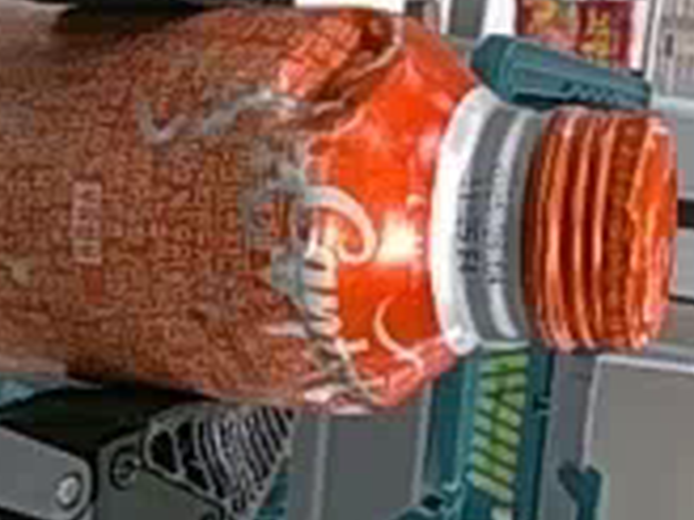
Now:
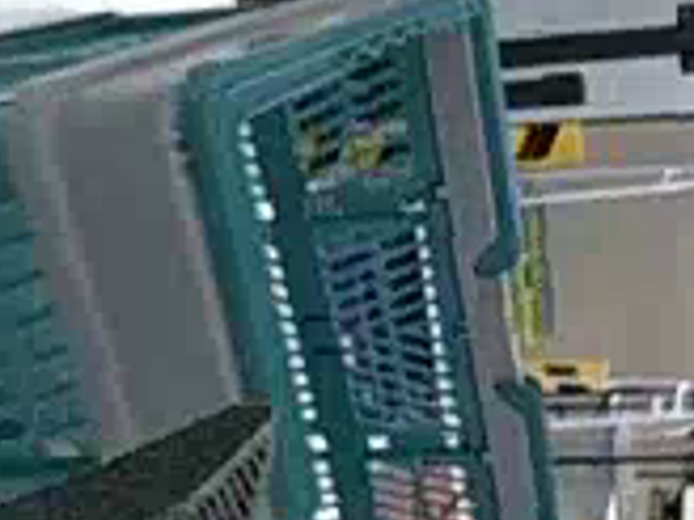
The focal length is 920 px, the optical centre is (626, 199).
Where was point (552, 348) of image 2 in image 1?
hidden
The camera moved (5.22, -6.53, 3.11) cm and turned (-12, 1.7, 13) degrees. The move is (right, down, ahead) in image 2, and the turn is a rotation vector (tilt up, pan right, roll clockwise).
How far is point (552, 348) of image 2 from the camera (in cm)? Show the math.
Match in image 1: hidden, so can't triangulate
Depth by eye ≈ 250.0 cm
